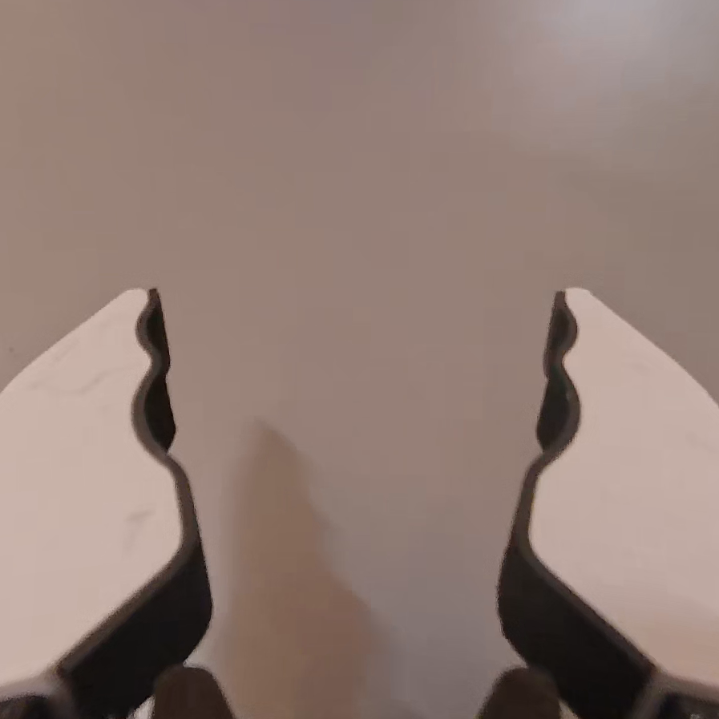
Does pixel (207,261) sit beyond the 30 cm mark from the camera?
Nope
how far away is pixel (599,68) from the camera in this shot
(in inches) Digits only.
11.9
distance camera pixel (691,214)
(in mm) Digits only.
264
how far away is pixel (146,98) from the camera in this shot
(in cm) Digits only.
26.5
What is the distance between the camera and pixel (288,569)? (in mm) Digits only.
185
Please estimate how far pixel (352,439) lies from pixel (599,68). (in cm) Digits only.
22.3
